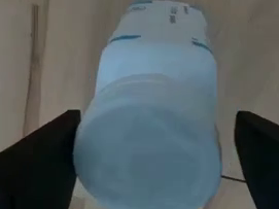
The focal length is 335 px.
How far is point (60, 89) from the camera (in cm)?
24.0
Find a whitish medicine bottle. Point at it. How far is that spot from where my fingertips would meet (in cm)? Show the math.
Where the fingertips would meet: at (165, 129), depth ~ 11.0 cm
Whitish medicine bottle: at (153, 130), depth ~ 8.8 cm
Forward = object depth - fingertip depth = 8.8 - 11.0 = -2.2 cm
Right of the fingertips ~ -0.5 cm
Down from the fingertips ~ -0.3 cm
Distance = sqrt(forward**2 + right**2 + down**2) = sqrt((-2.2)**2 + (-0.5)**2 + (-0.3)**2) = 2.3 cm
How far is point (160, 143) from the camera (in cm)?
8.9
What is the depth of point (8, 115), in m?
0.256
